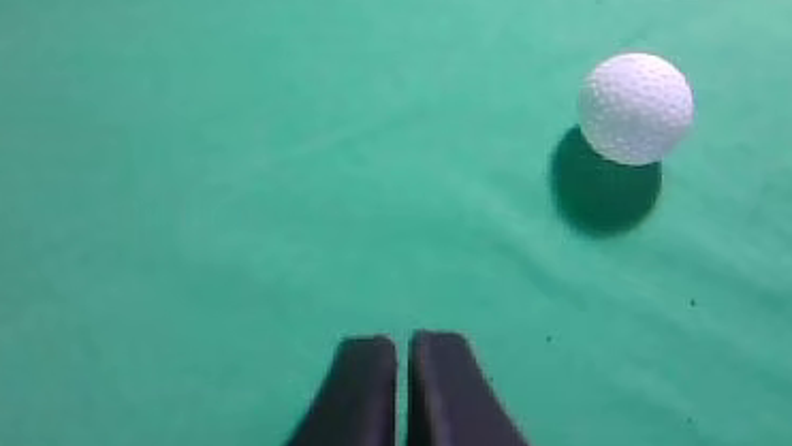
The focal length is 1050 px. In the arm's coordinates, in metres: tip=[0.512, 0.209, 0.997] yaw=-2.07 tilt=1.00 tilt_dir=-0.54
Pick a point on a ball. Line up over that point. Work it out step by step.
Ball: at (635, 94)
Going straight down, the gripper lands: below the picture
Error right in the picture ~ 0.087 m
Error up in the picture ~ 0.174 m
Picture right, in the arm's axes = (cos(yaw), sin(yaw)) = (cos(-2.07), sin(-2.07)) = (-0.479, -0.878)
Picture up, in the arm's axes = (-sin(yaw), cos(yaw)) = (0.878, -0.479)
Move = error right * picture right + error up * picture up = 0.087 * (-0.479, -0.878) + 0.174 * (0.878, -0.479) = (0.111, -0.160) m
Target = tip + move = (0.512, 0.209) + (0.111, -0.160) = (0.623, 0.049) m
Distance to move = sqrt(0.111**2 + (-0.160)**2) = 0.195 m
Lined up to begin with (within 0.02 m)? 0.195 >= 0.02, so no
